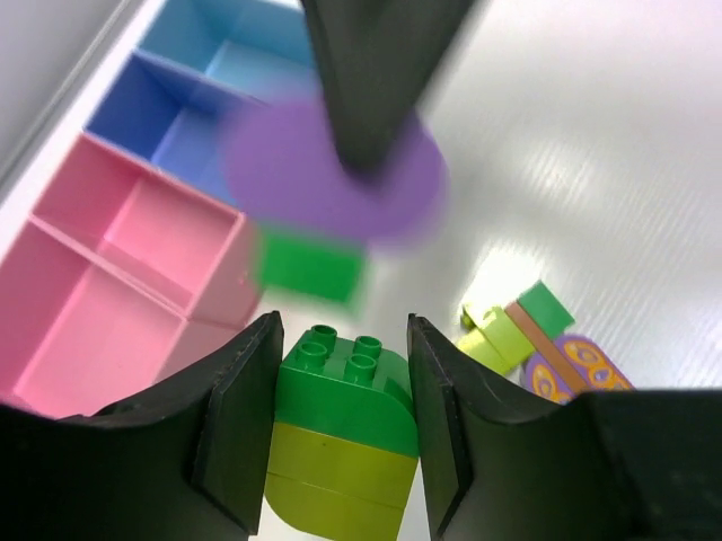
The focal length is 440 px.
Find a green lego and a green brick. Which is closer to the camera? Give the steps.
Green lego: at (537, 301), depth ≈ 26.9 cm
Green brick: at (299, 264), depth ≈ 12.2 cm
Compare the depths: 12.2 < 26.9
Answer: green brick
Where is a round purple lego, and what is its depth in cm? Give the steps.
Location: (287, 177)
Edge pixels: (223, 149), (442, 191)
Size in pixels = √((442 - 223)² + (191 - 149)²) = 223 px
Real size ≈ 6.0 cm
Depth = focal length × real size / size in pixels = 440 × 6.0 / 223 = 11.8 cm
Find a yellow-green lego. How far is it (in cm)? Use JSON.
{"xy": [329, 462], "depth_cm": 13.0}
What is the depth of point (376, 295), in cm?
32.4
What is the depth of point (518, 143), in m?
0.325
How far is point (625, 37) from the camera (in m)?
0.325
